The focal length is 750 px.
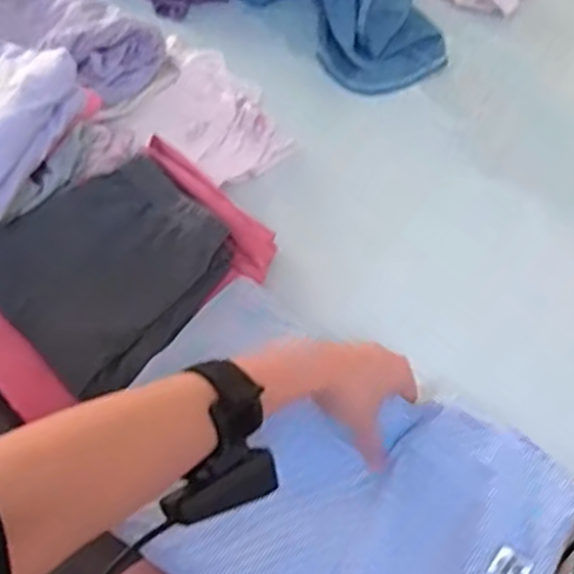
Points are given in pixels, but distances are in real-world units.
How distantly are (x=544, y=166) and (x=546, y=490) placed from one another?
35.8 centimetres

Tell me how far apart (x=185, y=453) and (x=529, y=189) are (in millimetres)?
471

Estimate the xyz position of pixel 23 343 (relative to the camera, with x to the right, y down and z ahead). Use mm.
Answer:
(-205, 45, 581)

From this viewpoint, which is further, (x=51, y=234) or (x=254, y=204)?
(x=254, y=204)

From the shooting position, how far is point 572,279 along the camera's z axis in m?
0.68

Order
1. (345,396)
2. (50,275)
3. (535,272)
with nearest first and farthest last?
(345,396)
(50,275)
(535,272)

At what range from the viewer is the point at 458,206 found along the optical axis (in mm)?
723

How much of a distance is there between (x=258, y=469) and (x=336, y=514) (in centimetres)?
10.8

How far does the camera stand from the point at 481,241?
0.71 m

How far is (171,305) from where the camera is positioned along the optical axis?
598mm

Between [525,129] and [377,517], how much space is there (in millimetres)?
442

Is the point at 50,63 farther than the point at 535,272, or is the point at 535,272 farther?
the point at 535,272

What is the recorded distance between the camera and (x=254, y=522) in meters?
0.53

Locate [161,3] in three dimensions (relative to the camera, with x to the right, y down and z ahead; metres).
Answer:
(-0.138, -0.309, 0.844)

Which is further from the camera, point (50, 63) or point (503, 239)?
point (503, 239)

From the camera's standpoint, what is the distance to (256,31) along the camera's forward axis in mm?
864

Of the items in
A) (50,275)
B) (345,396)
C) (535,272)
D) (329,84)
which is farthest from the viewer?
(329,84)

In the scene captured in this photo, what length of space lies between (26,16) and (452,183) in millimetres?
442

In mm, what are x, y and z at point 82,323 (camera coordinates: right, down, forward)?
(-160, 30, 584)

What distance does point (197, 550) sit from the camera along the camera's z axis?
0.51 metres

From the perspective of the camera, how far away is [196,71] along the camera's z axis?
2.463ft

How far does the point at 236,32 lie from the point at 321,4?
10.4cm

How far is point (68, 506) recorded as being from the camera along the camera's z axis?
346 millimetres
